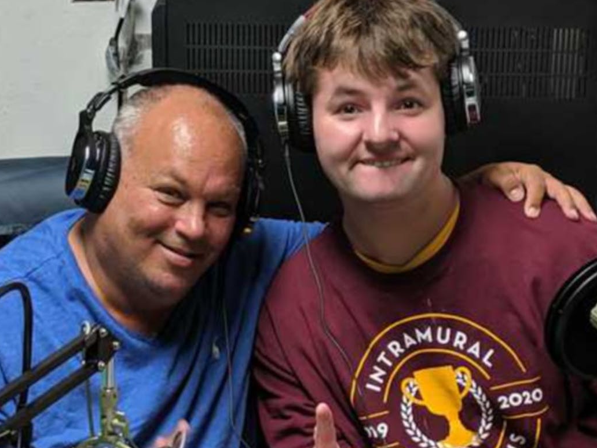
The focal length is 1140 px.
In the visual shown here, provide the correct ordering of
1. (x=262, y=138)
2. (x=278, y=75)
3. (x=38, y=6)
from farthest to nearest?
(x=38, y=6)
(x=262, y=138)
(x=278, y=75)

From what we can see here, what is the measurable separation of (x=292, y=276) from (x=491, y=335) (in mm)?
282

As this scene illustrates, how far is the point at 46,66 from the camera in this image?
2.20 m

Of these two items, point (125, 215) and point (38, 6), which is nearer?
point (125, 215)

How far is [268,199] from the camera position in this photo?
1.68m

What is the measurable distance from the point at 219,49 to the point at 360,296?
1.35ft

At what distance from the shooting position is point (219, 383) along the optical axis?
1.49 m

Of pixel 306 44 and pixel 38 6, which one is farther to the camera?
pixel 38 6

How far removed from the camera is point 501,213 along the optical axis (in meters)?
1.44

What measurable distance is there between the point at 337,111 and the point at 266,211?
35 centimetres

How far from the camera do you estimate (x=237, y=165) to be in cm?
144

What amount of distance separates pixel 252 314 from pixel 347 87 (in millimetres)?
358

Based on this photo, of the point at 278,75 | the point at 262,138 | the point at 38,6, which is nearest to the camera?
the point at 278,75

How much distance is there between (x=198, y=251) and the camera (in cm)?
141

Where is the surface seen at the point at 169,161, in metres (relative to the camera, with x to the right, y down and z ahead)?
(-0.16, -0.08, 1.39)

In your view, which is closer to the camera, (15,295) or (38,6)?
(15,295)

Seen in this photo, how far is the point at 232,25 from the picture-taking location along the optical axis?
1585 mm

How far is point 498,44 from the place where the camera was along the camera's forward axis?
5.15ft

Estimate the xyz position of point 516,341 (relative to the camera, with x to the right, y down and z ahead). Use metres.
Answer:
(0.27, 0.14, 1.38)

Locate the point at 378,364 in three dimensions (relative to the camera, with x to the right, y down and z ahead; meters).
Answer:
(0.10, 0.18, 1.43)

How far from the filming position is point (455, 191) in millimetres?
1466

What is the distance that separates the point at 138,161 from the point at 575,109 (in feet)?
2.02

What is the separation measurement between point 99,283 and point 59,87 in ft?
2.82
